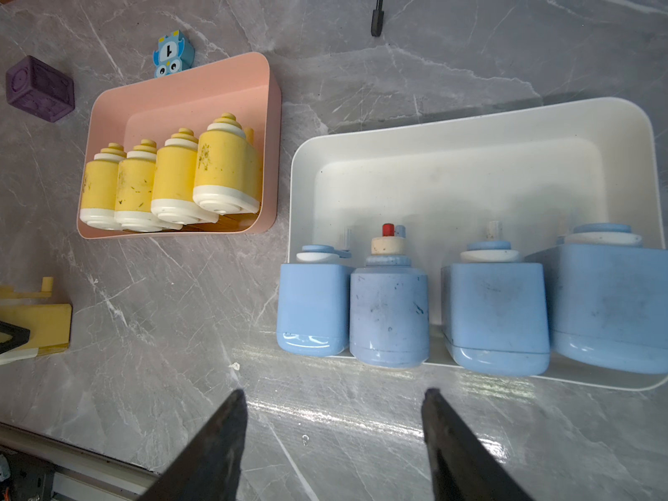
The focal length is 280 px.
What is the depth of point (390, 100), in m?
0.295
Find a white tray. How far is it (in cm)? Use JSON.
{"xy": [520, 168], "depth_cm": 24.7}
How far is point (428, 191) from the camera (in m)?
0.268
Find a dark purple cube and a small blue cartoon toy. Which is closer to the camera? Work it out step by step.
Dark purple cube: at (39, 86), depth ~ 41.4 cm
Small blue cartoon toy: at (175, 51), depth ~ 37.4 cm
Comparison: 37.4 < 41.4
Closer: small blue cartoon toy
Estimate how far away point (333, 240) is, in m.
0.290
